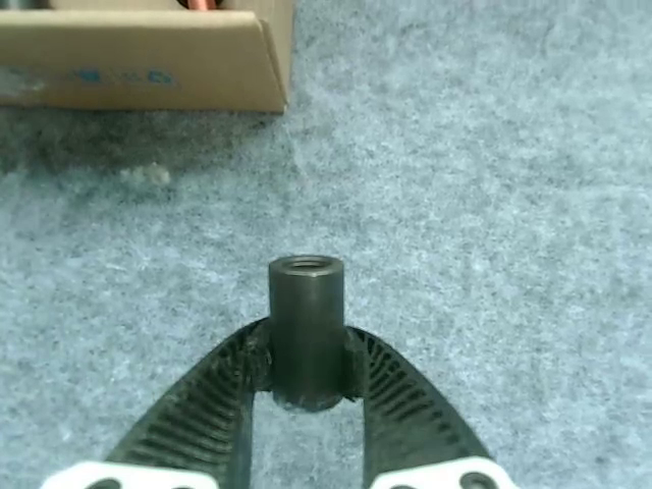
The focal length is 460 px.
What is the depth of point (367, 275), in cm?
16.1
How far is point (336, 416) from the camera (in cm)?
15.4
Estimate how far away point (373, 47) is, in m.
0.176
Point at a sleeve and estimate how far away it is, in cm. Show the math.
Position in the image: (307, 326)
Opposite edges: (270, 333), (345, 332)
Size in pixels = √((345 - 270)² + (333 - 332)²) = 75 px
Actual size ≈ 1.8 cm
Distance from the camera = focal length · actual size / size in pixels = 460 · 1.8 / 75 = 11.0 cm
